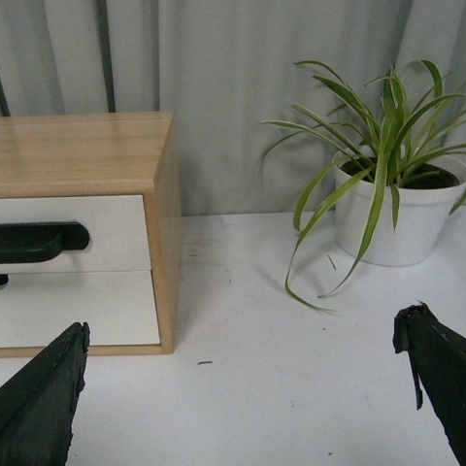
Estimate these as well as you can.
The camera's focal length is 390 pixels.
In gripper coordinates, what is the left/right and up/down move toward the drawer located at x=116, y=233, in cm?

Left by 8.2cm / down by 10.0cm.

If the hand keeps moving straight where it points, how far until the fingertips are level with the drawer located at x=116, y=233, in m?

0.225m.

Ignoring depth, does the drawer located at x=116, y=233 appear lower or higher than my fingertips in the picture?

Higher.

